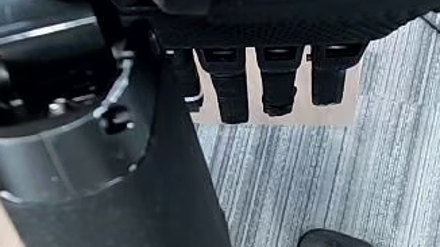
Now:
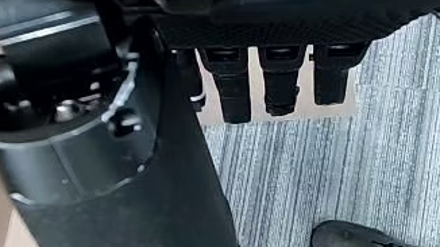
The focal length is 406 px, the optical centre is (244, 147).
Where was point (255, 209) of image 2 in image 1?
[243, 213]
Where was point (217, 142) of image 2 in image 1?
[209, 142]
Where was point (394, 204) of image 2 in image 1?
[383, 216]
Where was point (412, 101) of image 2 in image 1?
[407, 116]
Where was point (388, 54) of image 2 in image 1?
[386, 67]
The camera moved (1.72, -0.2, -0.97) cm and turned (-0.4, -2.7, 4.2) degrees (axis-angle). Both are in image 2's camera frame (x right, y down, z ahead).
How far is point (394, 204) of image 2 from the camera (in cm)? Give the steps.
Same point in image 1: (383, 216)
Lens distortion: small
Corrected for the turn = (383, 216) rotated by (0.4, 2.7, -4.2) degrees = (409, 203)
Parallax in x = 409 - 394 = 15 px
Pixels from centre = 409 - 244 = 165 px
Depth = (focal length * move right - pixels from centre * move ahead) / parallax = (406 * 1.72 - 165 * (-0.97)) / 15 = (698.32 - (-160.05)) / 15 = 858.37 / 15 = 57.2 cm
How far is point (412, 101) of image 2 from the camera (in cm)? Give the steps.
Same point in image 1: (407, 116)
Lens distortion: small
Corrected for the turn = (407, 116) rotated by (0.4, 2.7, -4.2) degrees = (427, 100)
Parallax in x = 427 - 412 = 15 px
Pixels from centre = 427 - 244 = 183 px
Depth = (focal length * move right - pixels from centre * move ahead) / parallax = (406 * 1.72 - 183 * (-0.97)) / 15 = (698.32 - (-177.51)) / 15 = 875.83 / 15 = 58.4 cm
